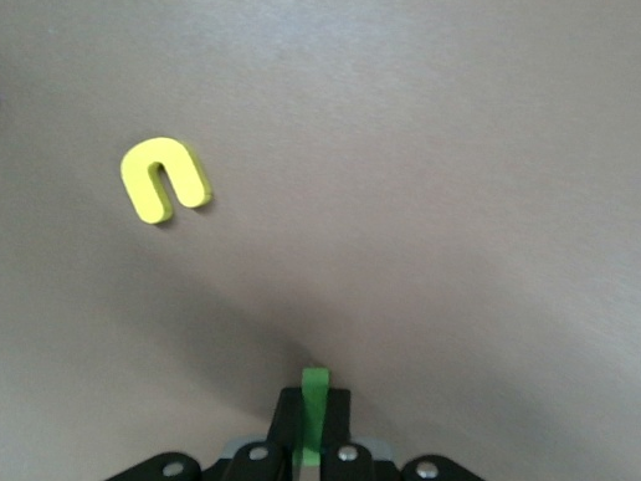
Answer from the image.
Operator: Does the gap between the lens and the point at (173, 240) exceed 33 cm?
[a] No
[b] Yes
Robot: a
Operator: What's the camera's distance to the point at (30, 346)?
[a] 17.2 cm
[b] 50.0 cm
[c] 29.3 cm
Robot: a
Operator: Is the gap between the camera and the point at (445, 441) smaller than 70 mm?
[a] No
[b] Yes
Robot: a
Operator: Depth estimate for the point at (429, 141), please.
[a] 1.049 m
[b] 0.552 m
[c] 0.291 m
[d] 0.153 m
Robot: d
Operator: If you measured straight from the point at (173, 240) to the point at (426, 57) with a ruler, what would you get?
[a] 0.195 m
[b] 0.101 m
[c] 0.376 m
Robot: b
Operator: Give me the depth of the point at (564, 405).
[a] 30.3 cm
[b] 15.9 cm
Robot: b
